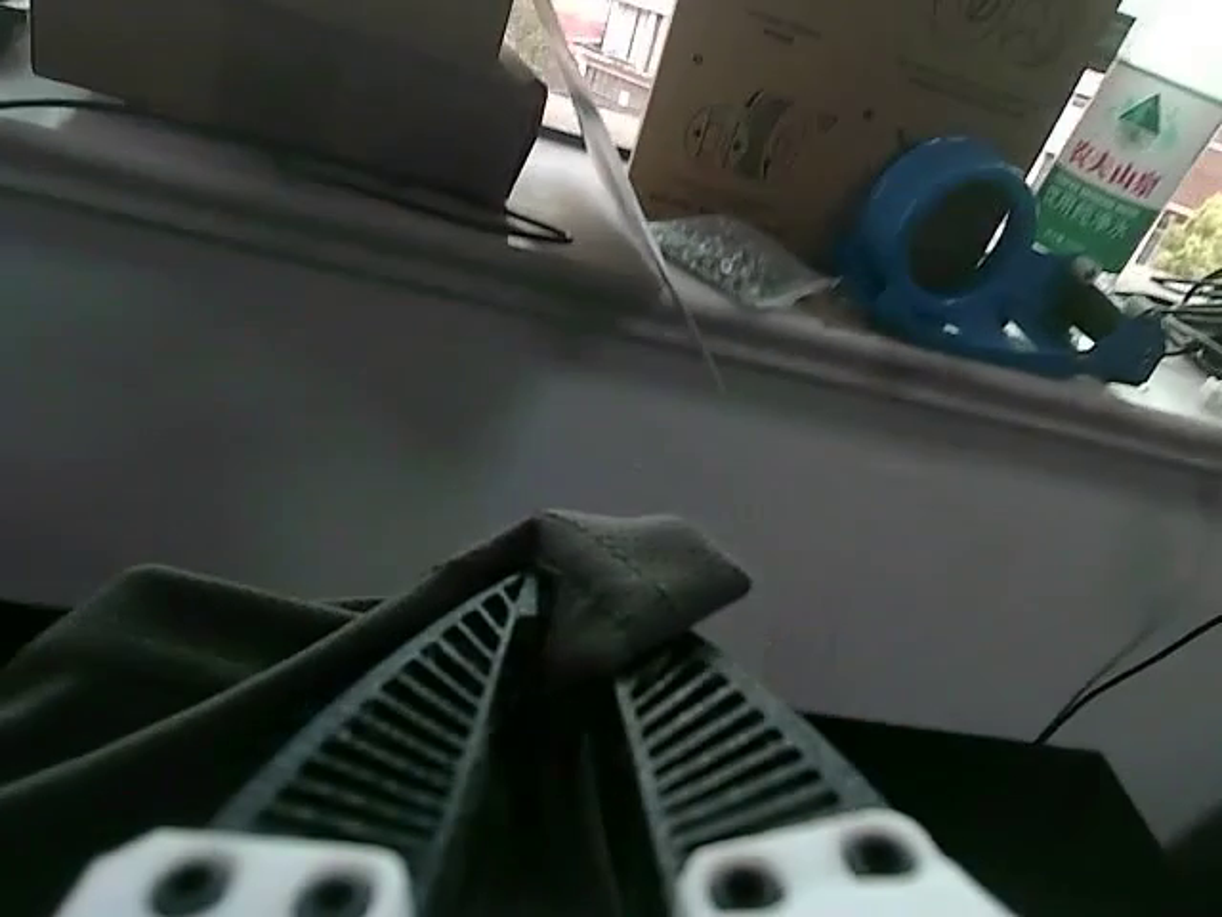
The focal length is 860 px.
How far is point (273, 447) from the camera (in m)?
0.421
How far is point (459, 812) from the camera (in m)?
0.087
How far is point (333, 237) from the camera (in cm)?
38.1
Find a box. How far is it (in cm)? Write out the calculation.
Location: (787, 100)
Edges: (640, 132), (1047, 132)
Span in pixels = 1047 - 640 = 407 px
Actual span: about 20.2 cm
Distance = focal length * actual span / span in pixels = 860 * 20.2 / 407 = 42.7 cm
